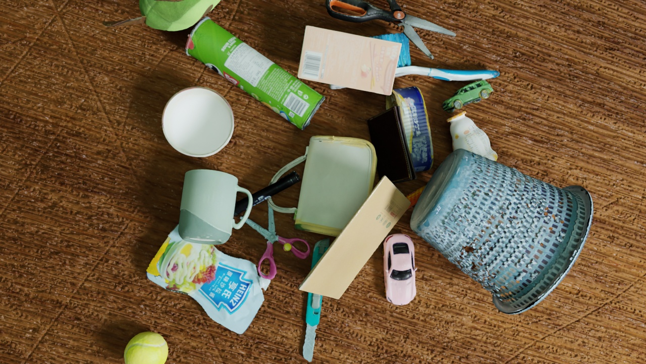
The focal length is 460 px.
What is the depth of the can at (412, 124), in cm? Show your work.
Opposite edges: (400, 88), (427, 170)
Physical span parallel to the image plane ≈ 14.7 cm
Apparent span = √((427 - 400)² + (170 - 88)²) = 86 px
Depth = focal length × physical span / apparent span = 460 × 14.7 / 86 = 78.6 cm
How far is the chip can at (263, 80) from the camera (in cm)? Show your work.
Opposite edges: (191, 30), (314, 114)
Physical span parallel to the image plane ≈ 24.8 cm
Apparent span = √((314 - 191)² + (114 - 30)²) = 149 px
Depth = focal length × physical span / apparent span = 460 × 24.8 / 149 = 76.6 cm
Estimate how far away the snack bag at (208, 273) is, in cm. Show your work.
Opposite edges: (159, 247), (258, 309)
Physical span parallel to the image plane ≈ 19.2 cm
Apparent span = √((258 - 159)² + (309 - 247)²) = 117 px
Depth = focal length × physical span / apparent span = 460 × 19.2 / 117 = 75.5 cm
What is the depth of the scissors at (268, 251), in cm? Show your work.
Opposite edges: (268, 204), (305, 258)
Physical span parallel to the image plane ≈ 11.0 cm
Apparent span = √((305 - 268)² + (258 - 204)²) = 65 px
Depth = focal length × physical span / apparent span = 460 × 11.0 / 65 = 77.8 cm
